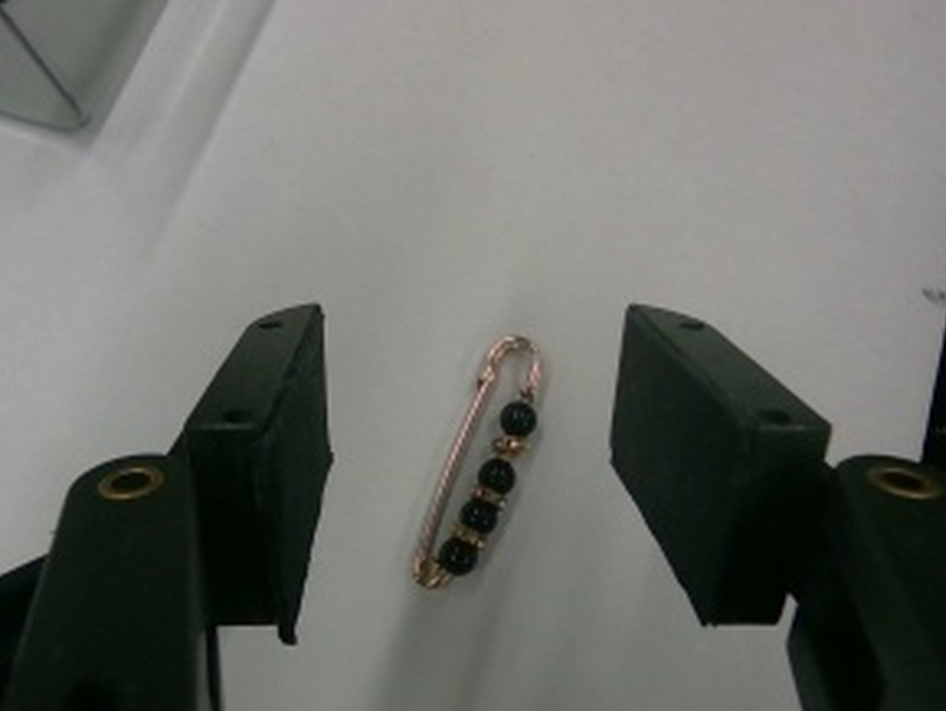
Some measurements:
> Estimate the distance from the camera to the beaded pin at pixel column 453, row 565.
A: 1414 millimeters
B: 654 millimeters
C: 302 millimeters
D: 140 millimeters
D
> Width of the beaded pin at pixel column 453, row 565 please. Answer in millimetres.
15 millimeters
> how long is the beaded pin at pixel column 453, row 565 actually, not in the image
A: 56 millimeters
B: 12 millimeters
C: 26 millimeters
A
